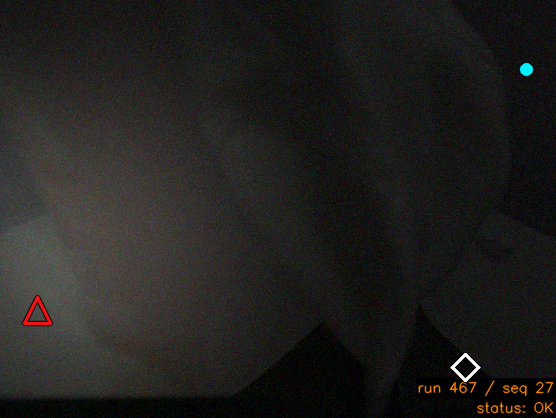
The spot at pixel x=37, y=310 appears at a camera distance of 692 millimetres.
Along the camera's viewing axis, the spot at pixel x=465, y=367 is 89 millimetres out.
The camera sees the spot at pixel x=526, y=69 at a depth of 757 millimetres.
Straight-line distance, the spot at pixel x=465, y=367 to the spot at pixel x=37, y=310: 662 millimetres.
